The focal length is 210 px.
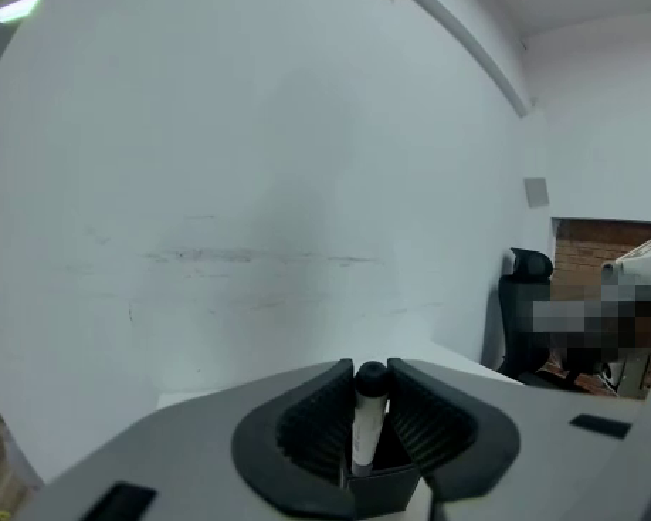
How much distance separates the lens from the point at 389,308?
1.859 ft

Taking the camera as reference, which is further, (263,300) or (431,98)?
(431,98)

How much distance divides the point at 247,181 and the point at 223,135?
98 millimetres

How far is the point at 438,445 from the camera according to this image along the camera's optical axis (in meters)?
0.061

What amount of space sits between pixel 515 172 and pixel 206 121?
4.701 feet

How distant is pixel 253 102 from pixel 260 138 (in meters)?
0.077

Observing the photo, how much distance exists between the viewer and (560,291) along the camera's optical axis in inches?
36.75

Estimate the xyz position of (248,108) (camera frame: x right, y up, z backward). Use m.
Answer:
(-0.159, 0.292, -0.366)

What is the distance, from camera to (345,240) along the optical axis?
48.8 cm

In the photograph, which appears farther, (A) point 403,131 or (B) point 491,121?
(B) point 491,121

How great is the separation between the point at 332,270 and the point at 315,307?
0.298 ft

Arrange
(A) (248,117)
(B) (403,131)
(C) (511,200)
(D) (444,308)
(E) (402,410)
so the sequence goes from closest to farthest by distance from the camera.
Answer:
(E) (402,410), (A) (248,117), (B) (403,131), (D) (444,308), (C) (511,200)

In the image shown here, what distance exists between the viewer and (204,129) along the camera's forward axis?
342mm

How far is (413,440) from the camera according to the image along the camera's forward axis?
3.01 inches

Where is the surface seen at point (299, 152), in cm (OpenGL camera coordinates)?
(-5.8, 22.2, -42.0)

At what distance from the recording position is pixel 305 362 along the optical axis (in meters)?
0.478

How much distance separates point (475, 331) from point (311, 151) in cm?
100.0

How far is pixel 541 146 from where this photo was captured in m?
0.853

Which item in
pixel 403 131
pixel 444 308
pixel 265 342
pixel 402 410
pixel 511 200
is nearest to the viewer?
pixel 402 410

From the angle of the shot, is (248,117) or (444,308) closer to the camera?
(248,117)

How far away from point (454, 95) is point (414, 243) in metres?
0.625

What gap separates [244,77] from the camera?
0.348 metres

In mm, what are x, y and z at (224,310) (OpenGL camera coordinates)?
(-194, -94, -400)
